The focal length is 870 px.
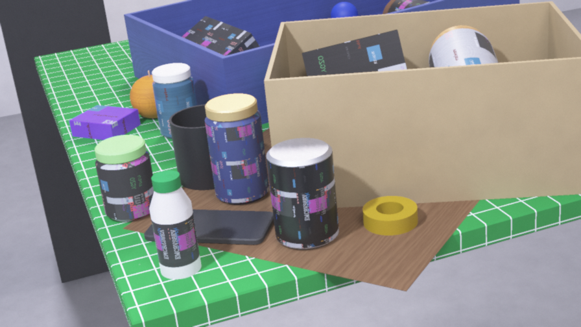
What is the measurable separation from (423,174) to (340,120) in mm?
121

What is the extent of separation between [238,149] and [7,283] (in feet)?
5.770

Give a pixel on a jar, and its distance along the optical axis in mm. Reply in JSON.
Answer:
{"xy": [172, 93], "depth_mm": 1302}

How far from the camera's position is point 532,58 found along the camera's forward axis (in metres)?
1.241

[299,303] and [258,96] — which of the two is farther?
[299,303]

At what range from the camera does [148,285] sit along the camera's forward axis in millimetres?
950

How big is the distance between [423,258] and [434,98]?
19.0 centimetres

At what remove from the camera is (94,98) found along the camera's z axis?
61.27 inches

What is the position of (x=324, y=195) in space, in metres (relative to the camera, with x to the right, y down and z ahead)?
(0.038, 0.035, 0.964)

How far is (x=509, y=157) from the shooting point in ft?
3.388

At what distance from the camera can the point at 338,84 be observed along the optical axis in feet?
3.311

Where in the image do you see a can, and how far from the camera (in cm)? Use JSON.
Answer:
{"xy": [303, 193], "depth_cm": 95.3}

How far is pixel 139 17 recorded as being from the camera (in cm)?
161.8

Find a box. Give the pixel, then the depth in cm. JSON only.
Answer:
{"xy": [104, 122], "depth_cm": 135.7}

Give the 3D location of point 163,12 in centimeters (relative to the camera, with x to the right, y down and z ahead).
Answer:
(-24.0, -28.5, 164.0)

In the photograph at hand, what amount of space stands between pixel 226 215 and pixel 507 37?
1.583 feet

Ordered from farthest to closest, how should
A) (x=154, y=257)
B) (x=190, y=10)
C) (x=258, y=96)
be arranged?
(x=190, y=10) > (x=258, y=96) > (x=154, y=257)

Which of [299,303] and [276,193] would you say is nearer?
[276,193]

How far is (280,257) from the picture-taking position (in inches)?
38.42

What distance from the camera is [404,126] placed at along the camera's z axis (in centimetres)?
102.5
